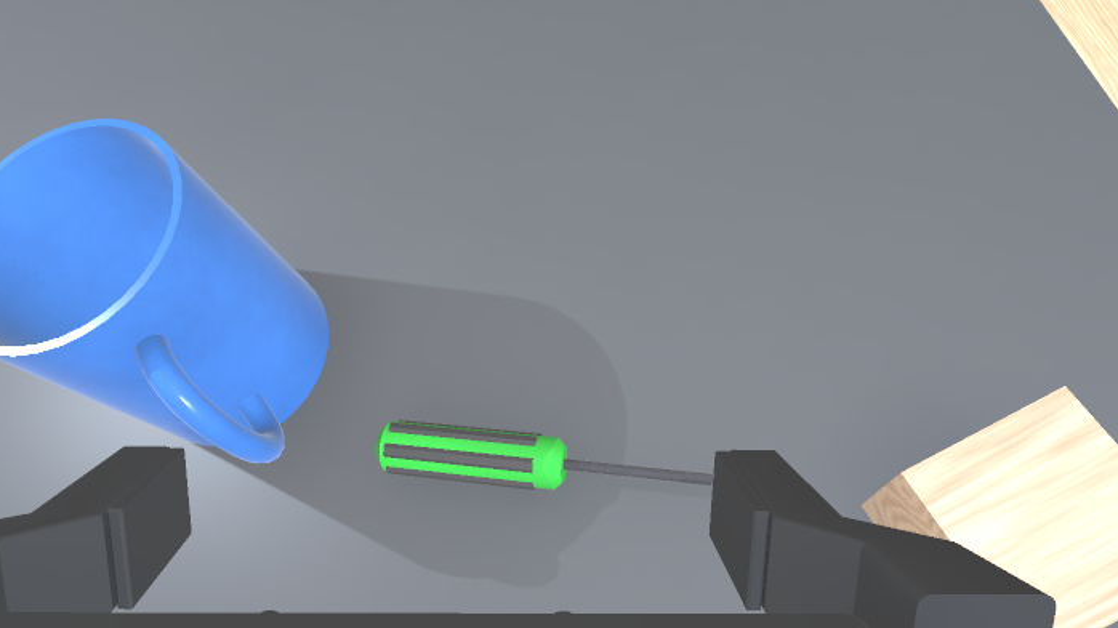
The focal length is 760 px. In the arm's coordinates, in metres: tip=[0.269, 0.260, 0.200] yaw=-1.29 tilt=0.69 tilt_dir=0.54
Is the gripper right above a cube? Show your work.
Cube: pixel (1051, 515)
Going straight down, the gripper lands at: (561, 568)
Gap right in the image ≈ 0.142 m
Gap up in the image ≈ 0.006 m
Image right, in the arm's axes = (cos(yaw), sin(yaw)) = (cos(-1.29), sin(-1.29)) = (0.277, -0.961)
Image up, in the arm's axes = (-sin(yaw), cos(yaw)) = (0.961, 0.277)
Move = gap right × image right + gap up × image up = 0.142 × (0.277, -0.961) + 0.006 × (0.961, 0.277) = (0.045, -0.135) m
New position = tip + move = (0.269, 0.260) + (0.045, -0.135) = (0.314, 0.125) m
Distance to move = √(0.045² + (-0.135)²) = 0.142 m
Lined up (within 0.02 m)? 0.142 ≥ 0.02, so no
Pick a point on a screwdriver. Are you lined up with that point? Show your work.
Screwdriver: pixel (495, 457)
Going straight down, the gripper lands at: (561, 568)
Gap right in the image ≈ -0.021 m
Gap up in the image ≈ 0.037 m
Image right, in the arm's axes = (cos(yaw), sin(yaw)) = (cos(-1.29), sin(-1.29)) = (0.277, -0.961)
Image up, in the arm's axes = (-sin(yaw), cos(yaw)) = (0.961, 0.277)
Move = gap right × image right + gap up × image up = -0.021 × (0.277, -0.961) + 0.037 × (0.961, 0.277) = (0.030, 0.030) m
New position = tip + move = (0.269, 0.260) + (0.030, 0.030) = (0.299, 0.290) m
Distance to move = √(0.030² + 0.030²) = 0.042 m
Lined up (within 0.02 m)? 0.042 ≥ 0.02, so no
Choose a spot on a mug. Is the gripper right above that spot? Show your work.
Mug: pixel (92, 247)
Going straight down, the gripper lands at: (561, 568)
Gap right in the image ≈ -0.177 m
Gap up in the image ≈ 0.119 m
Image right, in the arm's axes = (cos(yaw), sin(yaw)) = (cos(-1.29), sin(-1.29)) = (0.277, -0.961)
Image up, in the arm's axes = (-sin(yaw), cos(yaw)) = (0.961, 0.277)
Move = gap right × image right + gap up × image up = -0.177 × (0.277, -0.961) + 0.119 × (0.961, 0.277) = (0.065, 0.203) m
New position = tip + move = (0.269, 0.260) + (0.065, 0.203) = (0.334, 0.463) m
Distance to move = √(0.065² + 0.203²) = 0.213 m
Lined up (within 0.02 m)? 0.213 ≥ 0.02, so no
